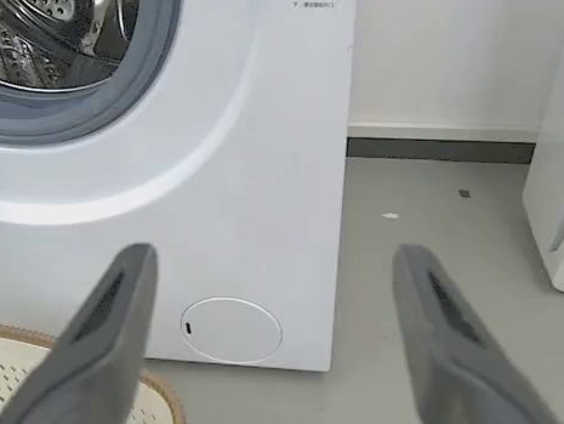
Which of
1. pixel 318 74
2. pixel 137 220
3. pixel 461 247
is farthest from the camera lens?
pixel 461 247

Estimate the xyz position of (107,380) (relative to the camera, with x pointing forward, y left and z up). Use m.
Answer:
(0.082, 0.025, -0.024)

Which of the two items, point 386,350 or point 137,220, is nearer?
point 137,220

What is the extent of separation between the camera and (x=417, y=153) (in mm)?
1069

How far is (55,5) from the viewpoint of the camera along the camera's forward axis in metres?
0.848

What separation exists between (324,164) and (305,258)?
0.108 meters

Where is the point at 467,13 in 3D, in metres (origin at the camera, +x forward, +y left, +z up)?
(0.913, -0.277, 0.298)

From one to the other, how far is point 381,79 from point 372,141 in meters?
0.118

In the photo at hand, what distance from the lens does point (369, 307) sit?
804 millimetres

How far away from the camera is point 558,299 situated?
0.808 meters

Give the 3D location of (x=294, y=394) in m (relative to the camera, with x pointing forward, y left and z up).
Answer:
(0.696, -0.013, -0.212)

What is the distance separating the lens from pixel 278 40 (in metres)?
0.447

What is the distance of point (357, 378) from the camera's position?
713mm

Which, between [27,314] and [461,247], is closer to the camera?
[27,314]

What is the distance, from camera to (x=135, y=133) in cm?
52.8

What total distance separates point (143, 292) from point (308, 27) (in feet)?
1.223

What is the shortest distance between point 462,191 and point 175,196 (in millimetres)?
614

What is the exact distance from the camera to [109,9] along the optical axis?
847mm

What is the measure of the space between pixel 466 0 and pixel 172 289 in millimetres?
621

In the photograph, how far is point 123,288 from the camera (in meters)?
0.096

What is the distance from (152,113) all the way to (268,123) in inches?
4.16

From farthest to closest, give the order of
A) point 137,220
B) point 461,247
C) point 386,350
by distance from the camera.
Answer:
1. point 461,247
2. point 386,350
3. point 137,220
